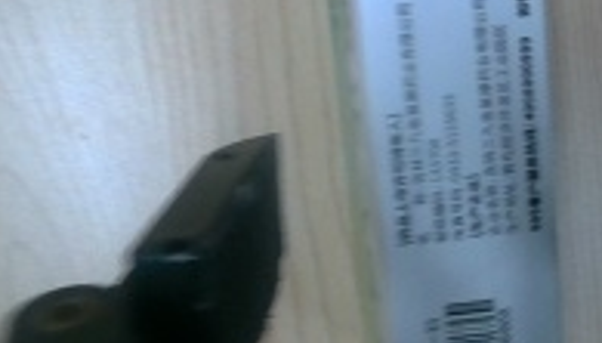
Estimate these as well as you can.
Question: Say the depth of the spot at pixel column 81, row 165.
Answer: Estimated at 19.7 centimeters.

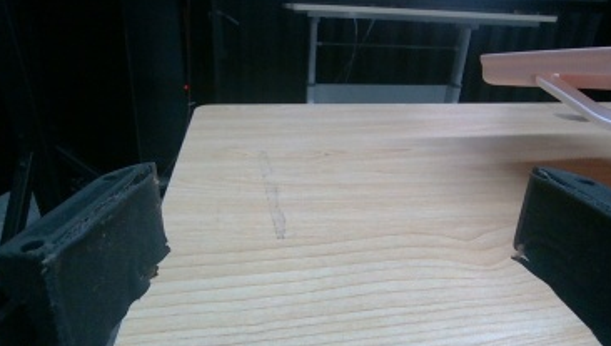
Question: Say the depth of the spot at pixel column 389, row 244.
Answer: Estimated at 21.7 centimeters.

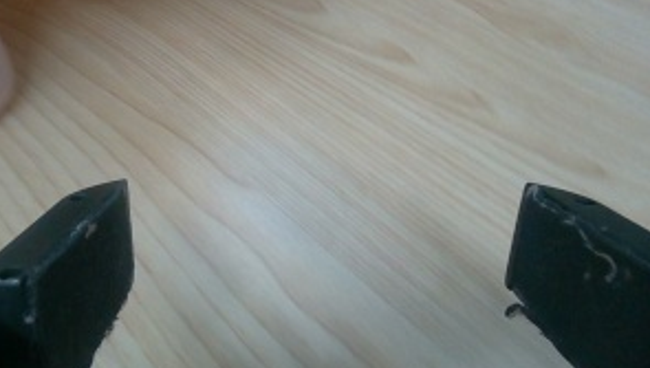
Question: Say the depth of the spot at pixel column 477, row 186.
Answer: Estimated at 17.7 centimeters.

